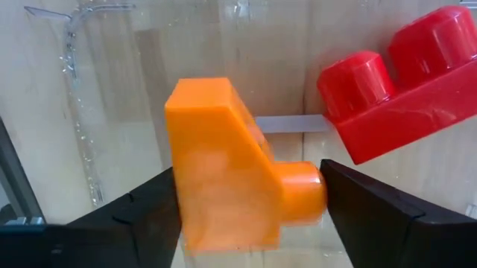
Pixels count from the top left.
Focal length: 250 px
Sliding the red brick at <403, 82> over to the orange brick at <216, 164> would move it in the image in this vertical direction: down.
The sideways direction that takes the gripper away from the orange brick at <216, 164> is right.
In image coordinates, the red brick at <403, 82> lies on the following side of the gripper: right.
